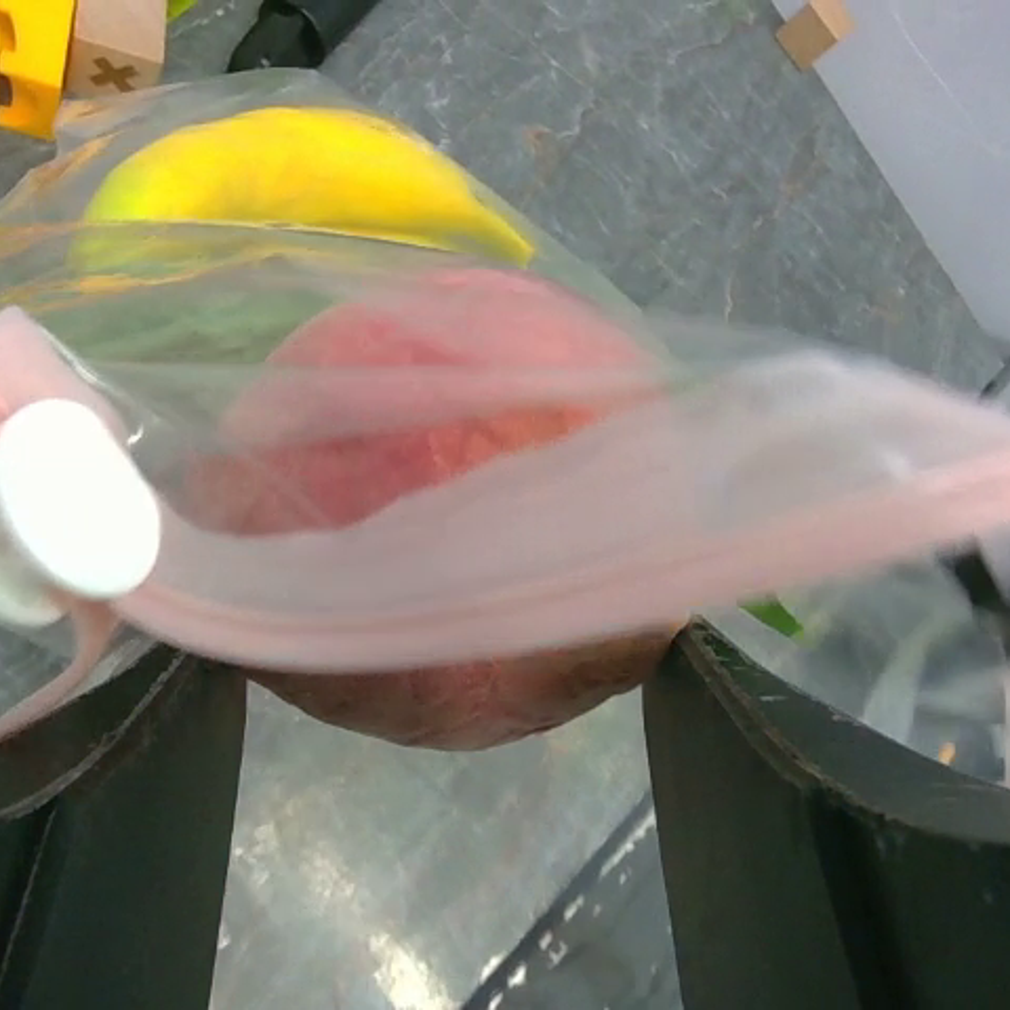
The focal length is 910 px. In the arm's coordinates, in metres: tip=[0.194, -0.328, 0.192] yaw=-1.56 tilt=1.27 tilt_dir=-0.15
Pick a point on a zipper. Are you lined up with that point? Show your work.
Zipper: at (569, 590)
Going straight down, the gripper lands at: (205, 730)
Error right in the picture ≈ -0.019 m (measured parallel to the ground, though from here the point appears right of the landing spot)
Error up in the picture ≈ -0.012 m (measured parallel to the ground, though from here the point appears above the landing spot)
Picture right, in the arm's axes = (cos(yaw), sin(yaw)) = (cos(-1.56), sin(-1.56)) = (0.011, -1.000)
Picture up, in the arm's axes = (-sin(yaw), cos(yaw)) = (1.000, 0.011)
Move = error right × picture right + error up × picture up = -0.019 × (0.011, -1.000) + (-0.012) × (1.000, 0.011) = (-0.012, 0.019) m
Target = tip + move = (0.194, -0.328) + (-0.012, 0.019) = (0.182, -0.309) m
Length of the move = √((-0.012)² + 0.019²) = 0.022 m
Lined up (within 0.02 m)? 0.022 ≥ 0.02, so no
